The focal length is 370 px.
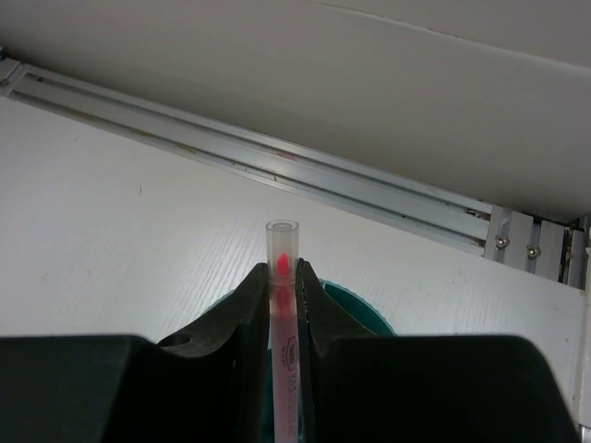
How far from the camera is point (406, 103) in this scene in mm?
307

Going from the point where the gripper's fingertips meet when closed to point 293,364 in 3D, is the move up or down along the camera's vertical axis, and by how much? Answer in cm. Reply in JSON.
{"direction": "down", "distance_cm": 4.0}

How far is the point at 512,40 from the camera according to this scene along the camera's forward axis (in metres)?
0.23

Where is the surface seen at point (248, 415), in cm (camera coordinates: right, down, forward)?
(-1.3, 5.3, 10.0)

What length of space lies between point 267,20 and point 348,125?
122 millimetres

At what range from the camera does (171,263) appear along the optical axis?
13.27 inches

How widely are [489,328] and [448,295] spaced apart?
4.2cm

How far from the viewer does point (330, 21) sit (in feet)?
0.86

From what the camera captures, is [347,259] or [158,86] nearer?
[347,259]

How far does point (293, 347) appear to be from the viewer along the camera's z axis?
0.15 meters

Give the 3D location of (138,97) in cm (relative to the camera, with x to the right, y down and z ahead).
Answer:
(-19.3, -15.4, 44.1)

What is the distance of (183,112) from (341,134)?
189 mm

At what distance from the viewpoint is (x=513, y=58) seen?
0.784ft

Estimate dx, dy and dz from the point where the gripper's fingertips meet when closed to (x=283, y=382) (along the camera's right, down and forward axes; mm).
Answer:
(-1, 49, 6)

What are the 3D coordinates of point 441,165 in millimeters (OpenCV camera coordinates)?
(143, -58, 359)

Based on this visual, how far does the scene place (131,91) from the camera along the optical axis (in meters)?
0.44

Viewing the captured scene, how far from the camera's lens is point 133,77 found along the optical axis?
41.5cm

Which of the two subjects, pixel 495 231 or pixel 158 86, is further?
pixel 158 86

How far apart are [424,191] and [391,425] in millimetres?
372

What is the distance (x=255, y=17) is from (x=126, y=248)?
233 millimetres

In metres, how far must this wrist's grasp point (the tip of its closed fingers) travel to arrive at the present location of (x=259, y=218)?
0.20

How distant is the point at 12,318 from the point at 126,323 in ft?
0.34

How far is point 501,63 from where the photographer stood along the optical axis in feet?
0.81

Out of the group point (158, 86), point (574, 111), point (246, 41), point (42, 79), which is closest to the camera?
point (574, 111)

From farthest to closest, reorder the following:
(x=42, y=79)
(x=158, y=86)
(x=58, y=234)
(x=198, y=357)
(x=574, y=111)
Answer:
(x=42, y=79)
(x=158, y=86)
(x=58, y=234)
(x=574, y=111)
(x=198, y=357)

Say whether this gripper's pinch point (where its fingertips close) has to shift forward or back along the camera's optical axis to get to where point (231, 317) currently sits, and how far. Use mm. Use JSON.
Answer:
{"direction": "back", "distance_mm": 59}
